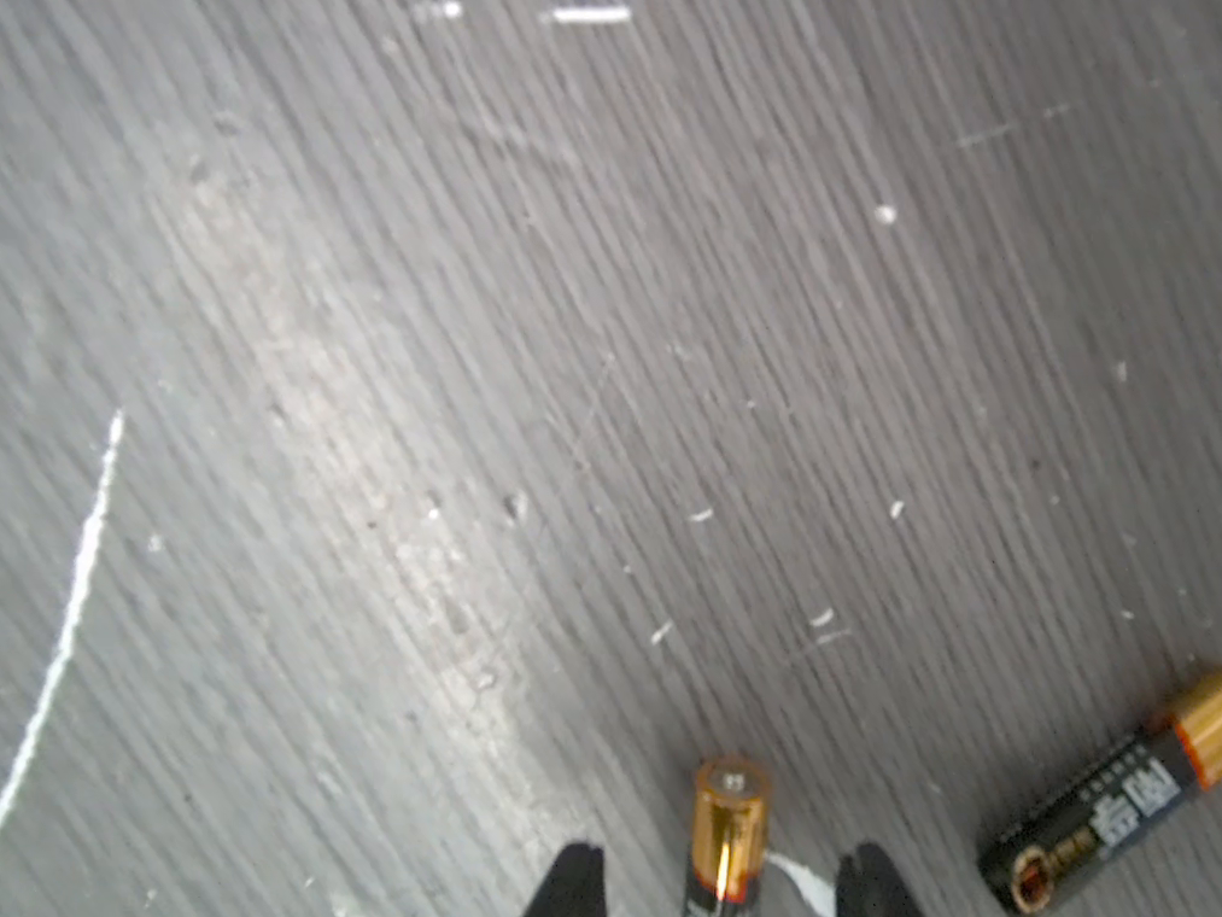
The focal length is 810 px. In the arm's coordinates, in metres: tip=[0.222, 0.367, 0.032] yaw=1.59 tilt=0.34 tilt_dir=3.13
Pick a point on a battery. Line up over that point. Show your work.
Battery: at (1202, 736)
Where the gripper would land: (715, 810)
Offset right in the image ≈ 0.064 m
Offset up in the image ≈ 0.010 m
Image right, in the arm's axes = (cos(yaw), sin(yaw)) = (cos(1.59), sin(1.59)) = (-0.019, 1.000)
Image up, in the arm's axes = (-sin(yaw), cos(yaw)) = (-1.000, -0.019)
Move = offset right * image right + offset up * image up = 0.064 * (-0.019, 1.000) + 0.010 * (-1.000, -0.019) = (-0.011, 0.064) m
Target = tip + move = (0.222, 0.367) + (-0.011, 0.064) = (0.211, 0.431) m
Distance to move = sqrt((-0.011)^2 + 0.064^2) = 0.065 m
Lined up before the move (within 0.02 m)? 0.065 >= 0.02, so no
